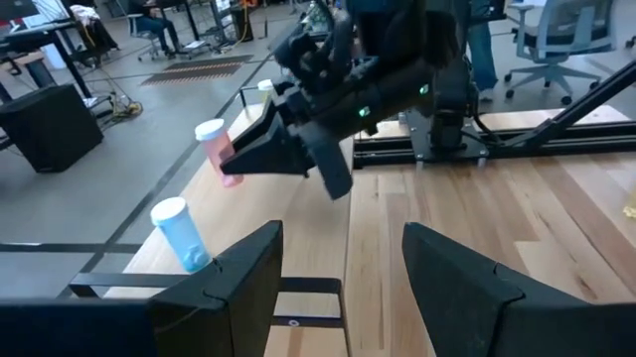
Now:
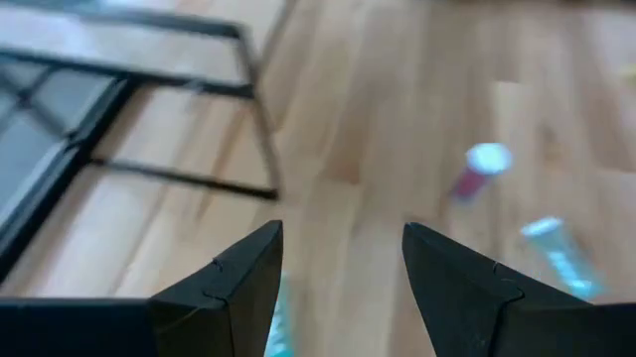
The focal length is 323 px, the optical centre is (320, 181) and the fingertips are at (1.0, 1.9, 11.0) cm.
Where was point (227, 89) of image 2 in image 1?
[321, 322]
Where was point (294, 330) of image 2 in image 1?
out of view
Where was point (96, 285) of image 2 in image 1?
out of view
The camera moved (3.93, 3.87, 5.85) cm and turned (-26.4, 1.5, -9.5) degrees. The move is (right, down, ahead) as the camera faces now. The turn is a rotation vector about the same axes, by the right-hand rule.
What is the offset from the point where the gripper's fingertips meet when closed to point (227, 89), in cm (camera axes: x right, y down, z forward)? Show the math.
Match in image 1: (321, 322)
Lens distortion: small
Without the rotation = (321, 322) rotated by (26.4, -1.5, 9.5) degrees = (303, 164)
Shift in x = 303 - 227 = 76 px
Pixels from centre = 303 - 320 = -17 px
Depth = (focal length * move right - pixels from centre * move ahead) / shift = (323 * 3.93 - (-17) * 5.85) / 76 = (1269.39 - (-99.45)) / 76 = 1368.84 / 76 = 18.0 cm
Right of the camera = (x - centre x) * depth / focal length = (227 - 320) * 18.0 / 323 = -5.2 cm
Down from the camera = (y - centre y) * depth / focal length = (89 - 181) * 18.0 / 323 = -5.1 cm
From the fingertips = (right, down, depth) - fingertips = (-5.2, -5.1, 18.0) - (1.0, 1.9, 11.0) = (-6.2, -7.0, 7.0) cm
Between the fingers? no
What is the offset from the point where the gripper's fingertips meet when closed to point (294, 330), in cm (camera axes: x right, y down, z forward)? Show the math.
Match in image 1: out of view, so can't triangulate
Depth by eye ≈ 24.8 cm
Right of the camera = (x - centre x) * depth / focal length = (294 - 320) * 24.8 / 323 = -2.0 cm
Down from the camera = (y - centre y) * depth / focal length = (330 - 181) * 24.8 / 323 = 11.4 cm
From the fingertips = (right, down, depth) - fingertips = (-2.0, 11.4, 24.8) - (1.0, 1.9, 11.0) = (-3.0, 9.5, 13.8) cm
Between the fingers? no
